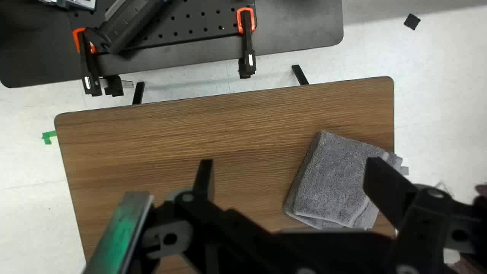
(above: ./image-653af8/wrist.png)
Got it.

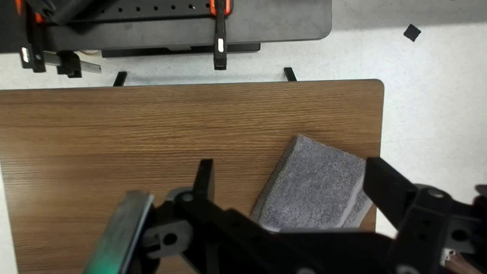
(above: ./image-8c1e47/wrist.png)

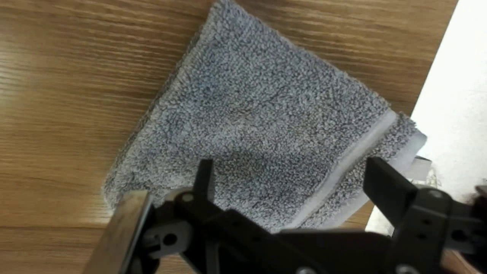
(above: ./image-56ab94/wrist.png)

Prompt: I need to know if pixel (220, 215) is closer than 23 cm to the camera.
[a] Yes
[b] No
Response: [a] Yes

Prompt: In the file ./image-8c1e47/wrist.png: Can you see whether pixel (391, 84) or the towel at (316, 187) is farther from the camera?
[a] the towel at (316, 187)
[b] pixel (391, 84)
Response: [b] pixel (391, 84)

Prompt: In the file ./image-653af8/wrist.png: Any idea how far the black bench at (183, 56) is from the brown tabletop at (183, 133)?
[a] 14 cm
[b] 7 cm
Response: [a] 14 cm

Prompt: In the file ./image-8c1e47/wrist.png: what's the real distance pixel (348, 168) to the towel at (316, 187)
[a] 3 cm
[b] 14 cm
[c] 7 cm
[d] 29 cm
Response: [c] 7 cm

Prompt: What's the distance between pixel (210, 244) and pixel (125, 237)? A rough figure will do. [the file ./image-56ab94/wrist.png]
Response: 3 cm

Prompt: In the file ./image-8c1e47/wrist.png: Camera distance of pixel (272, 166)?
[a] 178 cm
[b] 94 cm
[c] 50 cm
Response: [c] 50 cm

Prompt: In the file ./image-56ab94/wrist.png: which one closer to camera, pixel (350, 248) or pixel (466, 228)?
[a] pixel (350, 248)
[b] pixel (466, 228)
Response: [a] pixel (350, 248)

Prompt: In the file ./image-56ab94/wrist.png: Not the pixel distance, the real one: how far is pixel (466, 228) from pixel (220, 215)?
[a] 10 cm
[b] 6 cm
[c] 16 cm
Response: [a] 10 cm

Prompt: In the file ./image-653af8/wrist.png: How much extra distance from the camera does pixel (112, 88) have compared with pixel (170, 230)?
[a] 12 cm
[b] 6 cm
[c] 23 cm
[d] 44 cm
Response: [d] 44 cm

